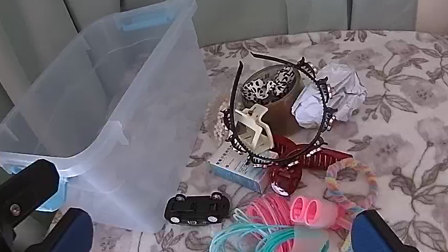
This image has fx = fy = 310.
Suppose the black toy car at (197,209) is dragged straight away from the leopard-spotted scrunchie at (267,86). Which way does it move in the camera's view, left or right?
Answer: left
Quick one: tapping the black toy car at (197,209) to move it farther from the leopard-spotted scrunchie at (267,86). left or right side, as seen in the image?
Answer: right
